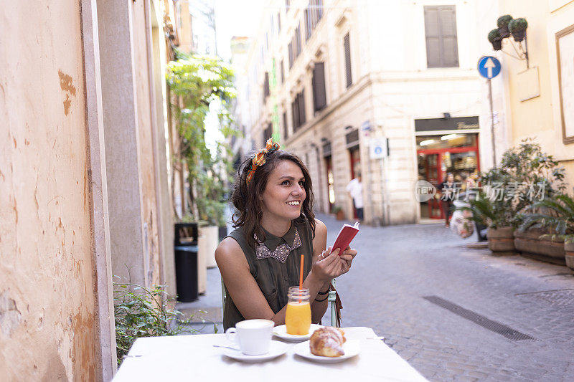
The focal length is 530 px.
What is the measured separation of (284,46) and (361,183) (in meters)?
15.6

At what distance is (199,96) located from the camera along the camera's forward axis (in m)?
8.65

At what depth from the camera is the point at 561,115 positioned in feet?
27.0

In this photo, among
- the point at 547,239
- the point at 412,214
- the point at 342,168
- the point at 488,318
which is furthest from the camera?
the point at 342,168

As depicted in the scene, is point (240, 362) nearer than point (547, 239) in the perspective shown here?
Yes

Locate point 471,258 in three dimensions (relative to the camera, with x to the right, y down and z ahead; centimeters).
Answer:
(310, 113, 893)

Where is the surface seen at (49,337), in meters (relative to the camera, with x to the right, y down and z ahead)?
(-0.74, 0.46, 1.67)

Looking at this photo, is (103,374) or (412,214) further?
(412,214)

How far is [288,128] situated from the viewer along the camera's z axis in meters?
31.8

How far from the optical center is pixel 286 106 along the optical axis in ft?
102

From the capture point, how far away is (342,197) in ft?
66.9

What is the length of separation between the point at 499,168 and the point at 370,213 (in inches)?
282

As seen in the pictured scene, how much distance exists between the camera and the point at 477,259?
8.80 meters

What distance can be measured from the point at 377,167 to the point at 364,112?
207 cm

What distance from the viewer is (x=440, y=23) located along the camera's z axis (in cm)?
1628

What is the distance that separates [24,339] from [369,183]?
1556cm

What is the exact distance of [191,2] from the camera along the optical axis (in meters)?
11.7

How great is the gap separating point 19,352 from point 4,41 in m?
0.82

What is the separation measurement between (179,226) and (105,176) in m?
4.48

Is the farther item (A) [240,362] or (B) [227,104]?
(B) [227,104]

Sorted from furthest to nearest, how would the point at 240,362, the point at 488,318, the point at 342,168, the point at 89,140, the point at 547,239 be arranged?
the point at 342,168 → the point at 547,239 → the point at 488,318 → the point at 89,140 → the point at 240,362

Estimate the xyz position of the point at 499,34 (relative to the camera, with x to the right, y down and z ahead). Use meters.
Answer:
(3.83, -2.83, 9.59)

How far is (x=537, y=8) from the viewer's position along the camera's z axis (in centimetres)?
882
